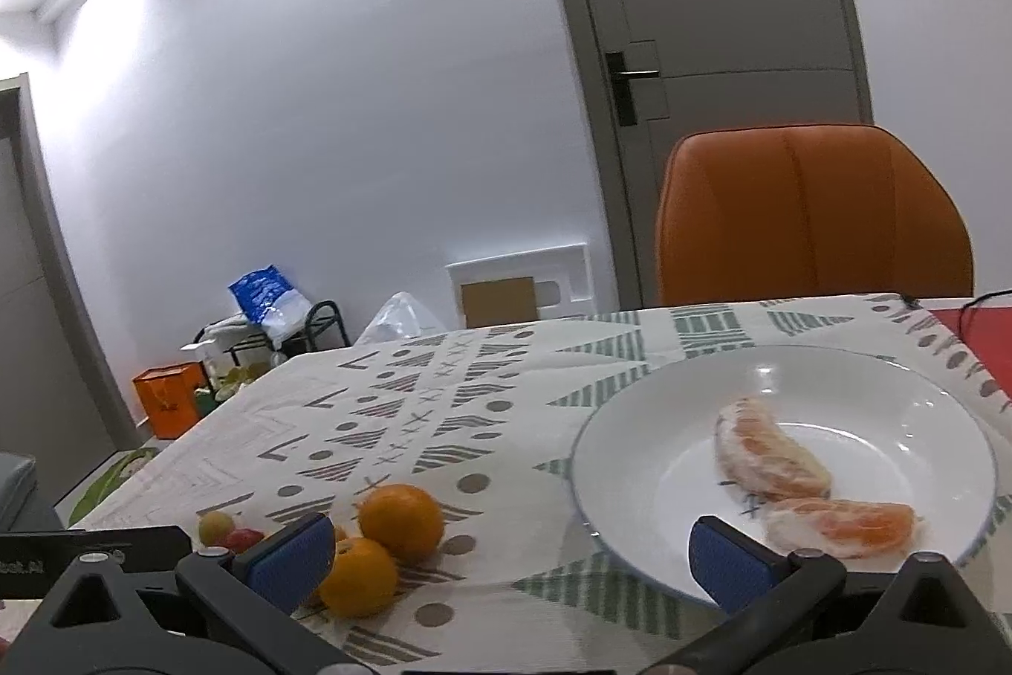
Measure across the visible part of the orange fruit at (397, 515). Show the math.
Actual size ≈ 4.2 cm
Opposite edges: (367, 495), (437, 543)
Size in pixels = √((437 - 367)² + (543 - 495)²) = 85 px
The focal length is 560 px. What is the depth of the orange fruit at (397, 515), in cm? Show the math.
Distance = focal length × actual size / size in pixels = 560 × 4.2 / 85 = 27.7 cm
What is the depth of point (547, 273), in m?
1.703
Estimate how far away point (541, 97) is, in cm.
148.7
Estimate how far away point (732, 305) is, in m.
0.481
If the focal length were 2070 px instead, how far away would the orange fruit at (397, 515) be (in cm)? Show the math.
Distance = focal length × actual size / size in pixels = 2070 × 4.2 / 85 = 102.3 cm
